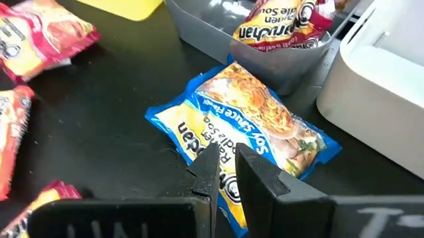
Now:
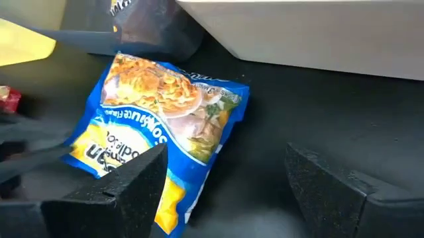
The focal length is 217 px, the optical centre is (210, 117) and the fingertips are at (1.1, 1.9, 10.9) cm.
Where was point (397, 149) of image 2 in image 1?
out of view
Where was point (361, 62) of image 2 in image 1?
out of view
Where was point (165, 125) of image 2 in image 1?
[267, 139]
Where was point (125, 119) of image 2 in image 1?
[226, 117]
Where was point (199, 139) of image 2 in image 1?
[291, 163]
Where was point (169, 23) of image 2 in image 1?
[302, 71]
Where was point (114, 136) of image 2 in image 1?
[213, 126]
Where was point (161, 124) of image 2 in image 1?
[264, 137]
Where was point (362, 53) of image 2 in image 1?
out of view
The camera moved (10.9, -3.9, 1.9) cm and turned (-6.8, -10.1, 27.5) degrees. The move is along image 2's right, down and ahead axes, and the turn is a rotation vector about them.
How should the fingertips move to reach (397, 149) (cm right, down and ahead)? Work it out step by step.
In image 1: out of view, so can't triangulate
Depth by eye ≈ 12.2 cm
Right of the camera ≈ 10.7 cm
Down from the camera ≈ 1.8 cm
From the fingertips = (right, down, depth) - fingertips = (10.7, 1.8, 12.2) - (1.1, 1.9, 10.9) = (9.6, -0.1, 1.3) cm
Between the fingers? no
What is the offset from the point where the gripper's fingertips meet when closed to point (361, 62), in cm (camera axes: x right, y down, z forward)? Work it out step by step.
In image 1: out of view, so can't triangulate
Depth by eye ≈ 12.2 cm
Right of the camera ≈ 8.6 cm
Down from the camera ≈ -3.2 cm
From the fingertips = (right, down, depth) - fingertips = (8.6, -3.2, 12.2) - (1.1, 1.9, 10.9) = (7.5, -5.1, 1.3) cm
Between the fingers? no
